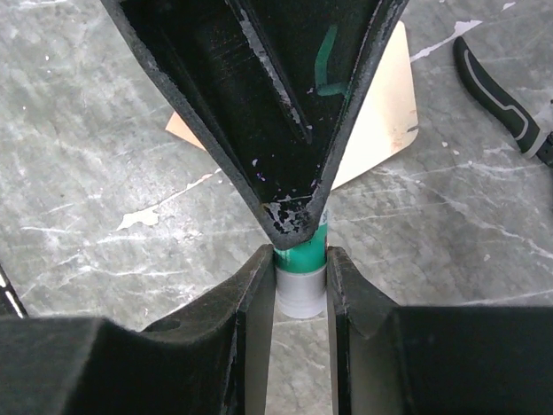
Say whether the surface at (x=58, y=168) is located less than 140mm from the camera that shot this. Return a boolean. false
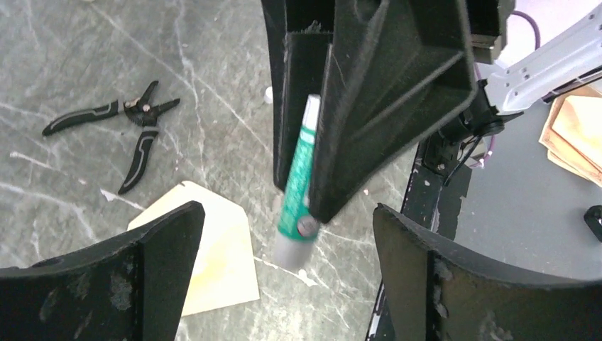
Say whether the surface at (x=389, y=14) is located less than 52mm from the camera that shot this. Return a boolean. false
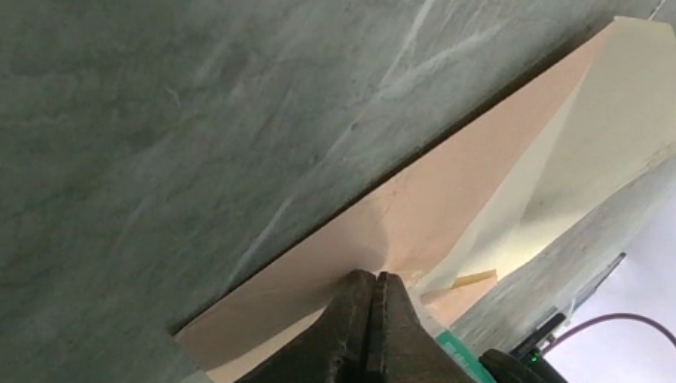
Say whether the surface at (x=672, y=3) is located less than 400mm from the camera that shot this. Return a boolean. true
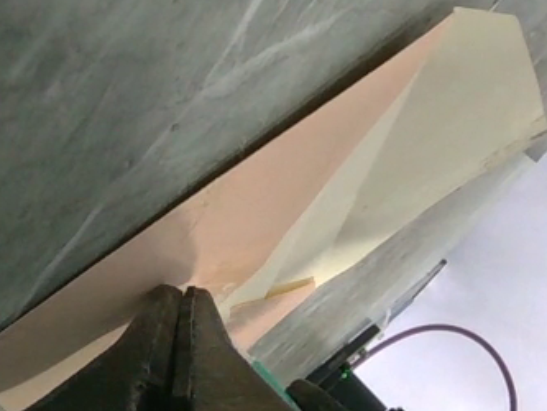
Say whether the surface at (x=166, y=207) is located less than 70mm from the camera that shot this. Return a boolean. false
